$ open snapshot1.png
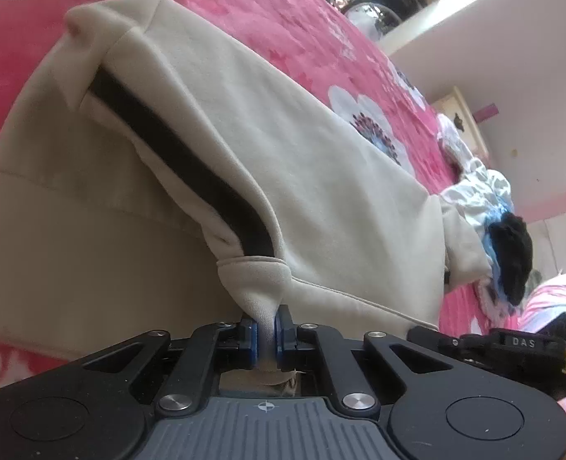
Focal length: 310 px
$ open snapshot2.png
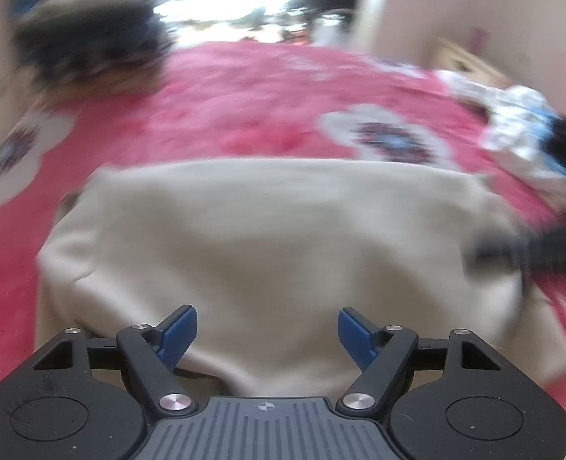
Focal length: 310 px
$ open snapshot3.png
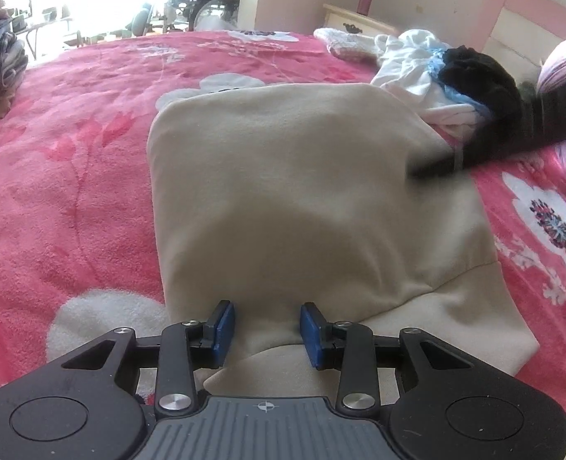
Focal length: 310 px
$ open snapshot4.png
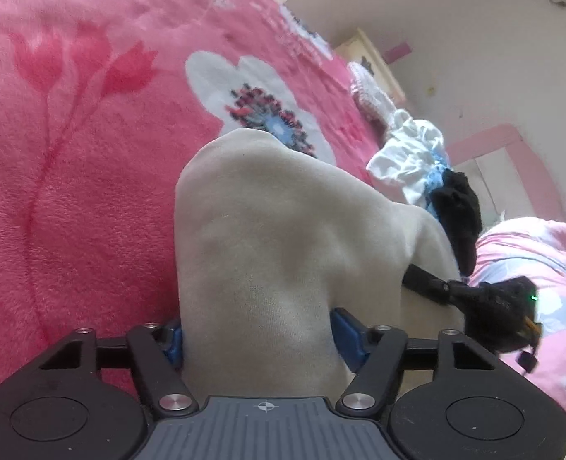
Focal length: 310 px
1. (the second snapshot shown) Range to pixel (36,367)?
5.9 cm
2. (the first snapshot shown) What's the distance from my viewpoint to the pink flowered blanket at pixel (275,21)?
39.2 cm
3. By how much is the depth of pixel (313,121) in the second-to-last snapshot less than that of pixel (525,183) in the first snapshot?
105.7 cm
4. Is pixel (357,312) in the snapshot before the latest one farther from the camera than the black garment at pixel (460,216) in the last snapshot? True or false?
False
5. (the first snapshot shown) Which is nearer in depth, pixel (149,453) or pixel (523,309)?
Pixel (149,453)
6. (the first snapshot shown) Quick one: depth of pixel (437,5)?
127.4 cm
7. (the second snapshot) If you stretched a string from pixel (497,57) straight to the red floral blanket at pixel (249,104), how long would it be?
158.1 cm
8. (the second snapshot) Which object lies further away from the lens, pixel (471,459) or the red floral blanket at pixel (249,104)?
The red floral blanket at pixel (249,104)
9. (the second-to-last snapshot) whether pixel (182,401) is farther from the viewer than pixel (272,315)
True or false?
False
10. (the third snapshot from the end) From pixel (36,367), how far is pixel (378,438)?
8.8 cm
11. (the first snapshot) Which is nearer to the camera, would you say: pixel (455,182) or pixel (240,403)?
Pixel (240,403)
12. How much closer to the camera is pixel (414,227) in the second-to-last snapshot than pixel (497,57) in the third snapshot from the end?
95.1 cm
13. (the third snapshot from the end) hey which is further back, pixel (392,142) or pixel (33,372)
Pixel (392,142)
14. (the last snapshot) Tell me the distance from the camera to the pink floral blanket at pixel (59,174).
12.2 cm
